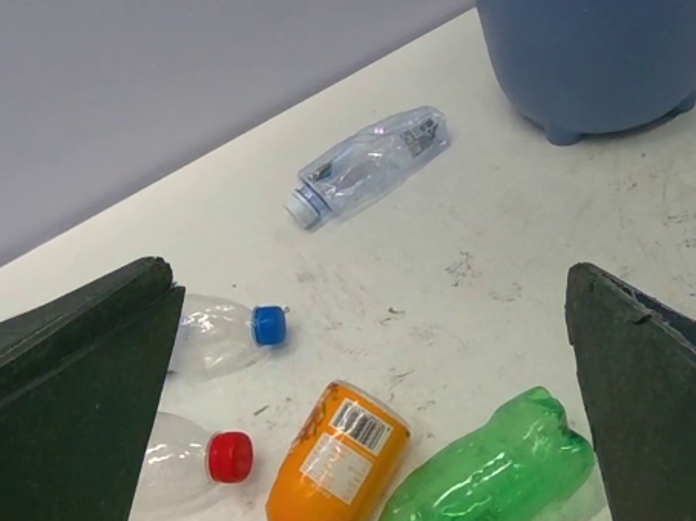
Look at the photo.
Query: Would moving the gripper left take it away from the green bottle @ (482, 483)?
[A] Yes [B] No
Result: A
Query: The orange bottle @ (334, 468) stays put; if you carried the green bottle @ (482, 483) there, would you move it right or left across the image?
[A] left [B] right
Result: A
